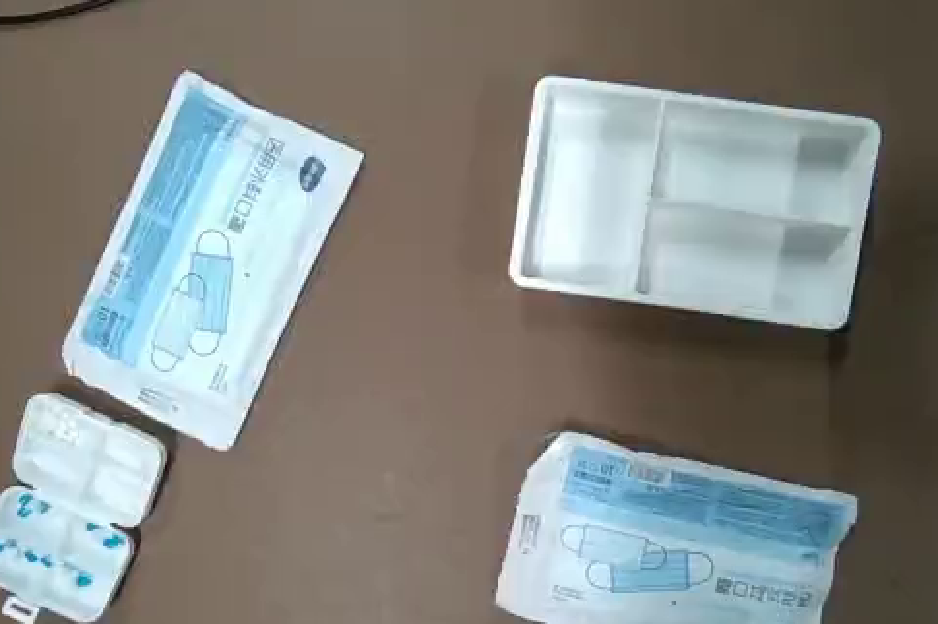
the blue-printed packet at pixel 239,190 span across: 14 cm
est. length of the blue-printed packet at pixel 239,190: 24 cm
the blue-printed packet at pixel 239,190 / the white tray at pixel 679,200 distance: 32 cm
